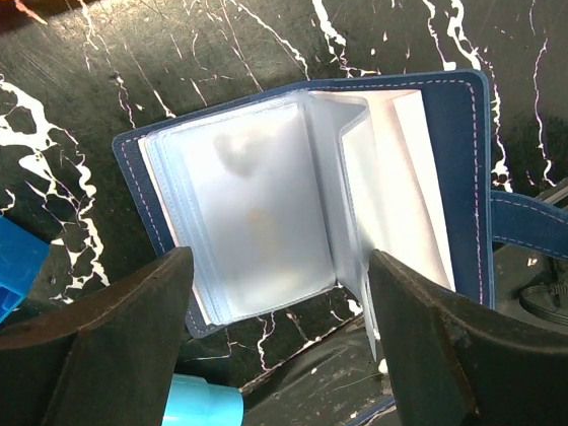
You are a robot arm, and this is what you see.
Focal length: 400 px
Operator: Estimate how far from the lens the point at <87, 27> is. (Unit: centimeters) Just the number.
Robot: 14.2
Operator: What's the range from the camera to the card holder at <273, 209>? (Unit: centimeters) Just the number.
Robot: 17.7
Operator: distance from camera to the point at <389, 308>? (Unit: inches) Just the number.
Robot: 4.7
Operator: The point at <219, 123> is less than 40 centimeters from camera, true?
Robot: yes
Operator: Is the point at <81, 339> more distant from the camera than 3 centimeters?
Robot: yes
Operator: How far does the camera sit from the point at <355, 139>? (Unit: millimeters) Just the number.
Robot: 131
